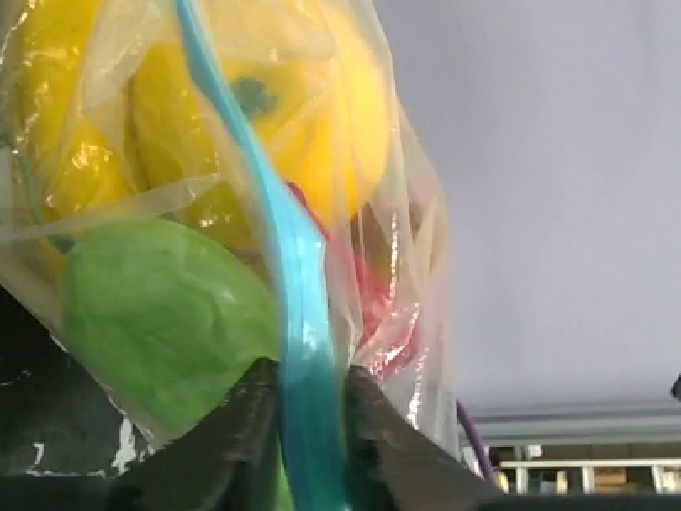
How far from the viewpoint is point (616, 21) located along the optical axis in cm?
44.7

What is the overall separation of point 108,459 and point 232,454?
6.55 inches

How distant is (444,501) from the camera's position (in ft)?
0.238

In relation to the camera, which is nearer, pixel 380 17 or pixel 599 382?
pixel 380 17

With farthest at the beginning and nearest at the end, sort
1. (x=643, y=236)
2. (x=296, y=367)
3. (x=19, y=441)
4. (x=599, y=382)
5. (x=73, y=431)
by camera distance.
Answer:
(x=599, y=382) → (x=643, y=236) → (x=73, y=431) → (x=19, y=441) → (x=296, y=367)

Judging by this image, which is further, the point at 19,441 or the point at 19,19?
the point at 19,441

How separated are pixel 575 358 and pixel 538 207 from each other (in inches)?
7.36

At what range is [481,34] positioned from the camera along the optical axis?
1.529 ft

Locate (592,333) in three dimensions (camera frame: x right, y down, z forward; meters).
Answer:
(0.239, 0.075, 0.623)

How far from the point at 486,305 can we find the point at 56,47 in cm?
51.9

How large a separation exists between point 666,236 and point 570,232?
76 millimetres

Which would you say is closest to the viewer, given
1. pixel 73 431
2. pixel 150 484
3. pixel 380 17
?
pixel 150 484

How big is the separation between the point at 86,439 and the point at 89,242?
0.359 ft

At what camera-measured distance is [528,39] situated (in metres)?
0.463

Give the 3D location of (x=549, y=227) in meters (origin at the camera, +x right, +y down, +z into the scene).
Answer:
(0.176, -0.023, 0.559)

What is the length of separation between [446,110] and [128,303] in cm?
40.4

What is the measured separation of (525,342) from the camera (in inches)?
25.36

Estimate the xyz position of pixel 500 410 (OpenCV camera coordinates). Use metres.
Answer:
(0.175, 0.171, 0.713)

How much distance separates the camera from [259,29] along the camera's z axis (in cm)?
17.0

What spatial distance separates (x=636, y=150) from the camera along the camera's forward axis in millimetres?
504

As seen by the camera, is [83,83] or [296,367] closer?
[296,367]

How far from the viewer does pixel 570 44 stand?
1.513ft

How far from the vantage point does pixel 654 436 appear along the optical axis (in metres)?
0.651
